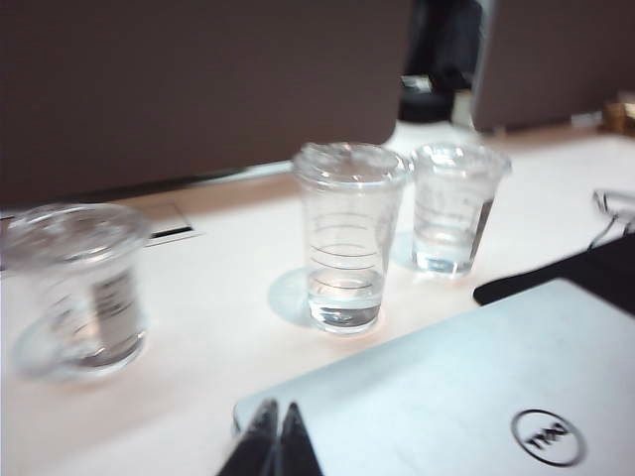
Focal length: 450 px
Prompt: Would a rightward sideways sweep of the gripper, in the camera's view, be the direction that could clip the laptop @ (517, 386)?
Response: Yes

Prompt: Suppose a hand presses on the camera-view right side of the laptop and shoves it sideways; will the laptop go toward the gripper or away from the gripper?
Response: Toward the gripper

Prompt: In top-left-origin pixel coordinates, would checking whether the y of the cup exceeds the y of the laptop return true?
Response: No

